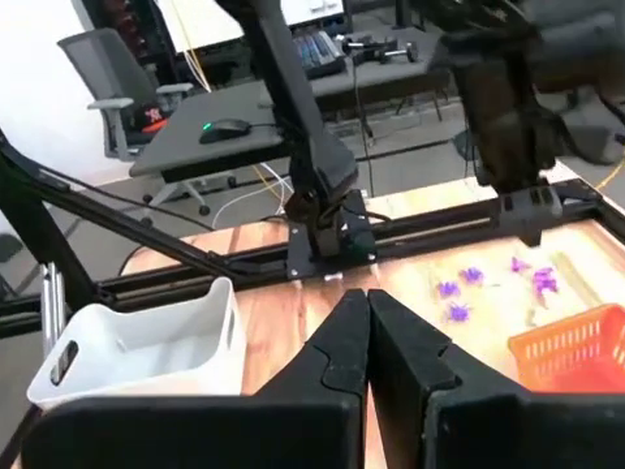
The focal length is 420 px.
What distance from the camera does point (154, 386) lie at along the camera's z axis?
0.387 m

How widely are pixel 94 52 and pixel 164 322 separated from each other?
245.3cm

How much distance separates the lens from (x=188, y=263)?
582mm

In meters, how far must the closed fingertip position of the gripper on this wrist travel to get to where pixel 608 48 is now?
0.285

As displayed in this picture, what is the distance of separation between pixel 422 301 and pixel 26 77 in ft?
10.874

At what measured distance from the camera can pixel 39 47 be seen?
2.875m

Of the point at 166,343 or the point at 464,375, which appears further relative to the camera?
the point at 166,343

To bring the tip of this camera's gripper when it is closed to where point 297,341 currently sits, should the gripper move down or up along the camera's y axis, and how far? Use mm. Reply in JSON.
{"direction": "down", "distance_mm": 109}

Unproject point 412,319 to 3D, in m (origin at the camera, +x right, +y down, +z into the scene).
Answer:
(0.020, 0.017, 0.084)

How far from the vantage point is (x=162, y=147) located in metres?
1.039

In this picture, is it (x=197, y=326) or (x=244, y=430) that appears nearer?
(x=244, y=430)

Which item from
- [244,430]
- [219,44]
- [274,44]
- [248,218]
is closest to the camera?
[244,430]

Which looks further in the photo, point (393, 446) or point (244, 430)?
point (393, 446)

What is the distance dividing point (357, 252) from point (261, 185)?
2.431 meters

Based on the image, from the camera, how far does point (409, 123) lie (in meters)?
3.271

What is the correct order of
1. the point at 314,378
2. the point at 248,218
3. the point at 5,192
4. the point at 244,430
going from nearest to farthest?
the point at 244,430
the point at 314,378
the point at 5,192
the point at 248,218

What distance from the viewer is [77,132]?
10.318ft

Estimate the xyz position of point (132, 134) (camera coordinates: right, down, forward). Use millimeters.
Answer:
(-1065, -590, 2532)

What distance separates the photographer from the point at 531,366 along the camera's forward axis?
0.367 meters

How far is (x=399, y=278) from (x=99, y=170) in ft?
10.826

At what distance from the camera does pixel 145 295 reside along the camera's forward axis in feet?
2.063

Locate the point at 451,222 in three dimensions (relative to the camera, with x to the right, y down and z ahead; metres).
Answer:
(0.204, -0.018, 0.610)

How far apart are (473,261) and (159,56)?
3.211 meters

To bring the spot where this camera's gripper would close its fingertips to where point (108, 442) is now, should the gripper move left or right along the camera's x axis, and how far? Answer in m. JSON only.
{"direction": "left", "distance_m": 0.032}

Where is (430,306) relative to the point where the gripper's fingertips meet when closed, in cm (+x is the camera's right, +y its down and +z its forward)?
(12.5, 6.7, 38.7)

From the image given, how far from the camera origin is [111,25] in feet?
10.033

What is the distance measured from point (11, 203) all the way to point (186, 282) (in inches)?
9.33
